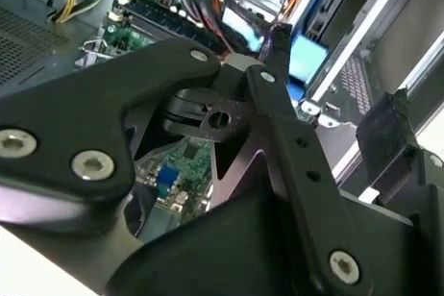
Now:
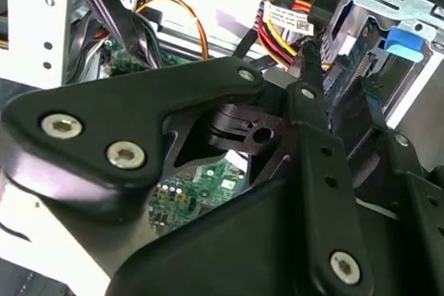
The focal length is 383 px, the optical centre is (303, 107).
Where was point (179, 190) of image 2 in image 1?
hidden
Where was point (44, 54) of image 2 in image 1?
out of view
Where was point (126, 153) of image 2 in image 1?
on the gripper
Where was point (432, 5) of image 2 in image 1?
out of view
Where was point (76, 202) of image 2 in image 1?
on the gripper
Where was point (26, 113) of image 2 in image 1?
on the gripper
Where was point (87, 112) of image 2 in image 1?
on the gripper
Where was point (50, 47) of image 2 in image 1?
out of view
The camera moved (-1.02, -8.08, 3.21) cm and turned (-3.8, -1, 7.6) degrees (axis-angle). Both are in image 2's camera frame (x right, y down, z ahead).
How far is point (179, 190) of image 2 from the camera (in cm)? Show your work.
Same point in image 1: hidden, so can't triangulate
Depth by eye ≈ 40.6 cm
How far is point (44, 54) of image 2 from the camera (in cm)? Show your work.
Same point in image 1: out of view, so can't triangulate
Depth by eye ≈ 16.0 cm
